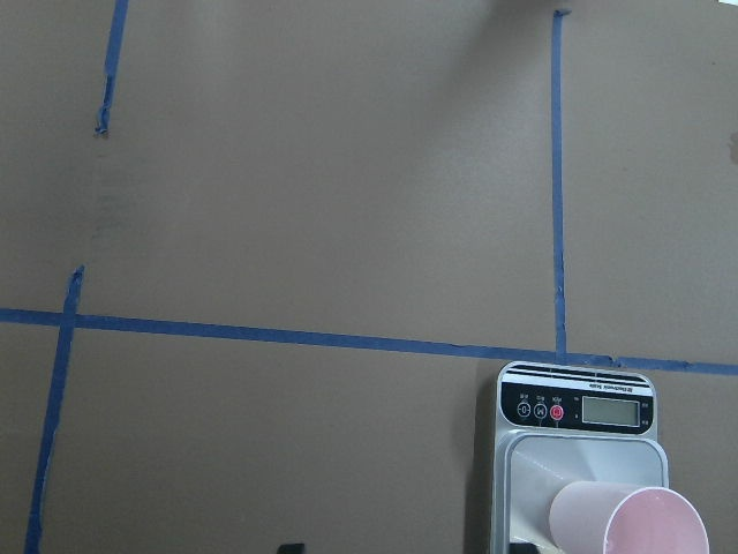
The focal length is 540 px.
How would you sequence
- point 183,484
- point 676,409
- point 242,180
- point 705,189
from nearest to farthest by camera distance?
point 183,484
point 242,180
point 676,409
point 705,189

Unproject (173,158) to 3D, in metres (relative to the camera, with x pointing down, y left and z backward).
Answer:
(-0.097, 0.157, -0.431)

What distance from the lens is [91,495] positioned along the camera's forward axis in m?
0.378

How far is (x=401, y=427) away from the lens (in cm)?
43.1

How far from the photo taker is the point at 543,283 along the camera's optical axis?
47.9cm

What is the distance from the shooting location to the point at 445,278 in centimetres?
46.1

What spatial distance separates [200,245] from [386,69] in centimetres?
22.8

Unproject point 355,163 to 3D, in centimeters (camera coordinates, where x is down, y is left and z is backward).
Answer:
(-10.1, 1.2, -46.2)

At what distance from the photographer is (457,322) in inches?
17.95

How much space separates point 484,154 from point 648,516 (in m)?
0.314

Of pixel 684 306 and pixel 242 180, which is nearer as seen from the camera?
pixel 242 180

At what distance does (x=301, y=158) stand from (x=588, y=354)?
30.4cm

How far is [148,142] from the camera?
429 mm

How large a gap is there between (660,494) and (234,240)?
35.1 cm

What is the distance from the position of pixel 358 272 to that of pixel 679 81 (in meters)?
0.397

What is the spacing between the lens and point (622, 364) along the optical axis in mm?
481

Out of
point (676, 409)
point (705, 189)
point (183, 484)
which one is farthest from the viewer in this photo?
point (705, 189)

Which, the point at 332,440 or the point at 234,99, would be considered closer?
the point at 332,440

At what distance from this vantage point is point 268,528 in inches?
15.67

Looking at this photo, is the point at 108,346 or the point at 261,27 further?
the point at 261,27

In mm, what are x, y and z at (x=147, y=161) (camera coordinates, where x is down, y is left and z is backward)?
(-95, 177, -426)

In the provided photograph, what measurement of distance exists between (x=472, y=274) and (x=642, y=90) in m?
0.271

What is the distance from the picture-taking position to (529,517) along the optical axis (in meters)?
0.407
